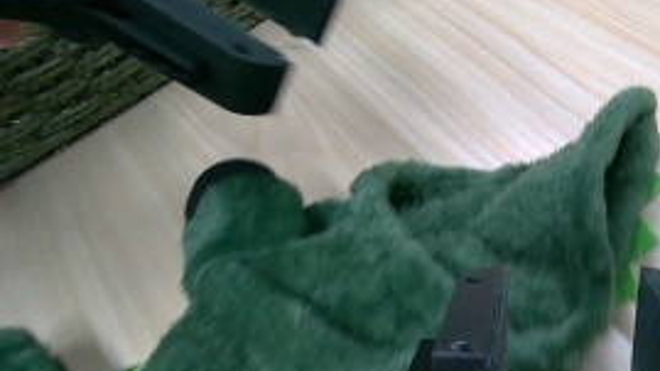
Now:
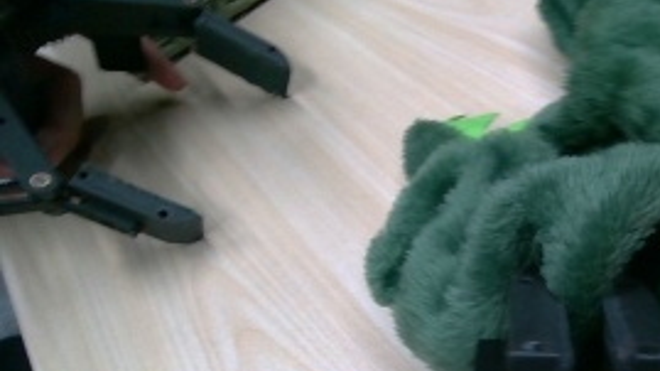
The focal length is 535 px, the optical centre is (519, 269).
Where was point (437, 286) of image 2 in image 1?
out of view
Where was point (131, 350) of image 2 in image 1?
out of view
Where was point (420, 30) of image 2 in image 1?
hidden
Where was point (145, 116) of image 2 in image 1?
out of view
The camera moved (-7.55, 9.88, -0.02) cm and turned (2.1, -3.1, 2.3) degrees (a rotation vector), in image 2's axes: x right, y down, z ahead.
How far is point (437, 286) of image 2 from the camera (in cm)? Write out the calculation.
In image 1: out of view, so can't triangulate
Depth ≈ 11.4 cm
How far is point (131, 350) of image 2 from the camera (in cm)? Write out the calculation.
In image 1: out of view, so can't triangulate
Depth ≈ 19.6 cm
